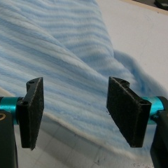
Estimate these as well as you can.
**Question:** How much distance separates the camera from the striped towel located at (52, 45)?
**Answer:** 170 millimeters

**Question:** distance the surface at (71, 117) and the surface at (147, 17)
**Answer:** 250 millimeters

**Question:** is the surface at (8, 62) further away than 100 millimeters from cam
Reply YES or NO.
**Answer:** YES

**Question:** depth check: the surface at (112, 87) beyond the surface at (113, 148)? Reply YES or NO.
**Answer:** NO

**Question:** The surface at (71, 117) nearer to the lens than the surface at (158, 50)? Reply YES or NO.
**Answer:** YES

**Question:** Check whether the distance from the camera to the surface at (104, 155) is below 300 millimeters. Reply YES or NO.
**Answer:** YES

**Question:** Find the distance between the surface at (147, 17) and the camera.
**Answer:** 296 millimeters

